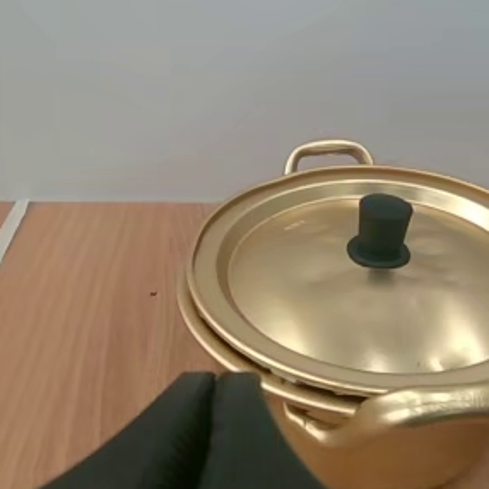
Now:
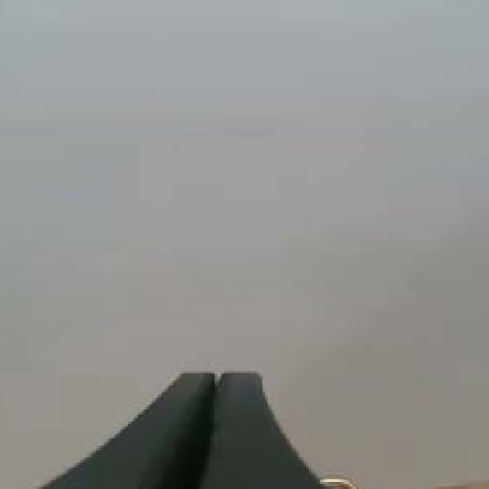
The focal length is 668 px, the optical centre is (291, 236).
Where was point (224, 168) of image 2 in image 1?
out of view
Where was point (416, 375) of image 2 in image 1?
[454, 56]
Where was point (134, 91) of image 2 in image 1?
out of view
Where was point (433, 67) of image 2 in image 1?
out of view
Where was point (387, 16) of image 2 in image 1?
out of view
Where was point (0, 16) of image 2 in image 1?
out of view
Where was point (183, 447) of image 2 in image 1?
on the gripper
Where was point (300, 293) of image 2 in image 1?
out of view
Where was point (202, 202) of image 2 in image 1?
out of view
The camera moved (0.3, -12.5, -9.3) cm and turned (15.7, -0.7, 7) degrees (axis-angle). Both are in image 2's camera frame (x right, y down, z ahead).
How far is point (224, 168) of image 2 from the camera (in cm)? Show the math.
Match in image 1: out of view, so can't triangulate
Estimated depth ~ 49.2 cm
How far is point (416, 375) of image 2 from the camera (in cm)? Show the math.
Match in image 1: (454, 56)
Lens distortion: small
Corrected for the turn = (454, 56) rotated by (-15.7, 0.7, -7) degrees = (445, 224)
Shift in y = 224 - 375 = -151 px
Pixels from centre = 224 - 236 = -12 px
Depth = (focal length * move down - pixels from centre * move ahead) / shift = (668 * (-12.5) - (-12) * (-9.3)) / (-151) = (-8350 - 111.6) / (-151) = -8461.6 / (-151) = 56.0 cm
